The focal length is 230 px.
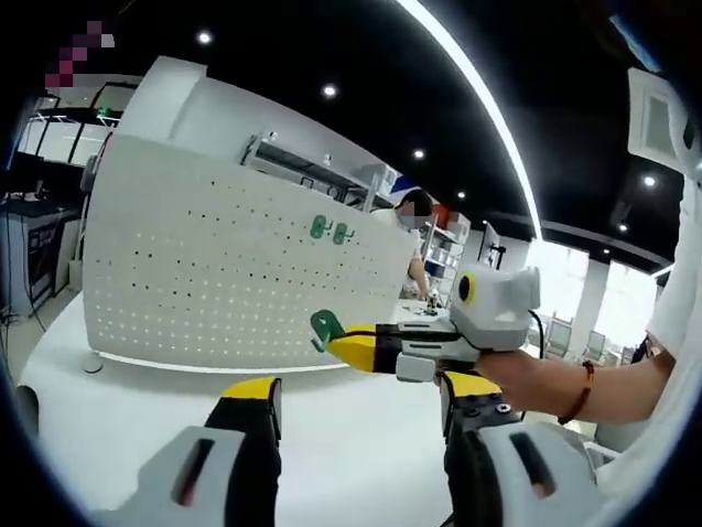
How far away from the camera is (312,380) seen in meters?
0.46

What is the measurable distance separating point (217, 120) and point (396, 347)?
9.686 ft

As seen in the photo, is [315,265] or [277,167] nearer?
[315,265]

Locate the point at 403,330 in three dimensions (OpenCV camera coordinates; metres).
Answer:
(0.050, 0.064, 0.213)

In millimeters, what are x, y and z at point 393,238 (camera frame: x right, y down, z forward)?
(104, -60, 559)

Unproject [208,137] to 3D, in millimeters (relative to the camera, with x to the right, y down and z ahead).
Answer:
(-1614, -1432, 1990)

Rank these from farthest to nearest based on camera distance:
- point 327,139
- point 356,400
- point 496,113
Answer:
point 327,139 > point 496,113 > point 356,400

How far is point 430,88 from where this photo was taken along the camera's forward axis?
76.95 inches

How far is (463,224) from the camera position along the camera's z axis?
4768 mm

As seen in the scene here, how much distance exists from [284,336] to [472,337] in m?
0.37

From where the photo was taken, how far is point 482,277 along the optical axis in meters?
0.17

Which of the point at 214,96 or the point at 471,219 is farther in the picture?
the point at 471,219

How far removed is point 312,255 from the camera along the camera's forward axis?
0.44m

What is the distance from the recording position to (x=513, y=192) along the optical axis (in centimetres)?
347.7

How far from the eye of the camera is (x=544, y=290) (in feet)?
12.96

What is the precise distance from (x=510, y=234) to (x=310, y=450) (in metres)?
6.34

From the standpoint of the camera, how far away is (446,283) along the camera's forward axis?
476.1cm

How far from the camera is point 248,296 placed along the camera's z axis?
0.38 meters

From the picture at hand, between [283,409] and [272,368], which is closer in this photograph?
[283,409]

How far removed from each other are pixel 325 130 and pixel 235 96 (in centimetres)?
136.2

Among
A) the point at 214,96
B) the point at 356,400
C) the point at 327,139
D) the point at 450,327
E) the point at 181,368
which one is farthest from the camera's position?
the point at 327,139

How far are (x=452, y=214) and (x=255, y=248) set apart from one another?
5251mm

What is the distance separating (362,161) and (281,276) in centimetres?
338.5
